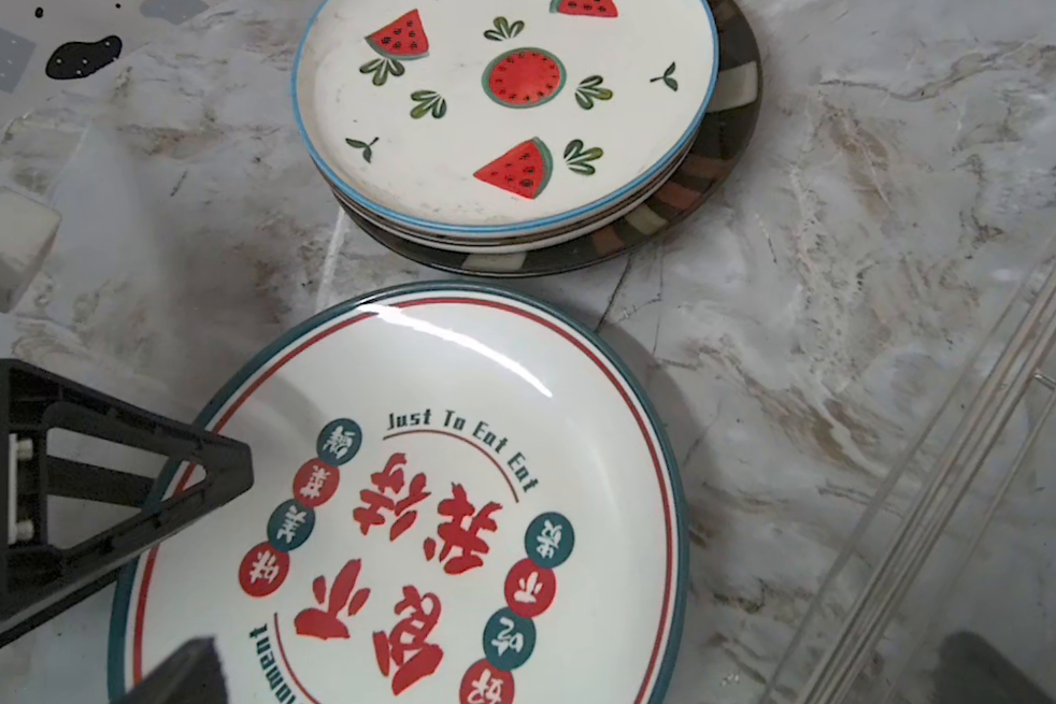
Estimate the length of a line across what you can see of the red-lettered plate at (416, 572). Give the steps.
Physical size ≈ 19.7 cm
Edge pixels: (114, 598), (682, 598)
Apparent size = 682 - 114 = 568 px
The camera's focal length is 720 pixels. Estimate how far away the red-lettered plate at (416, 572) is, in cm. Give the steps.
Depth = focal length * physical size / apparent size = 720 * 19.7 / 568 = 25.0 cm
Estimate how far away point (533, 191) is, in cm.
31.7
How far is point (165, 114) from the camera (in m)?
0.419
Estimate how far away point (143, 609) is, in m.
0.251
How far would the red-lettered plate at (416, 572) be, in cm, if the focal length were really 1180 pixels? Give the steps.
Depth = focal length * physical size / apparent size = 1180 * 19.7 / 568 = 40.9 cm
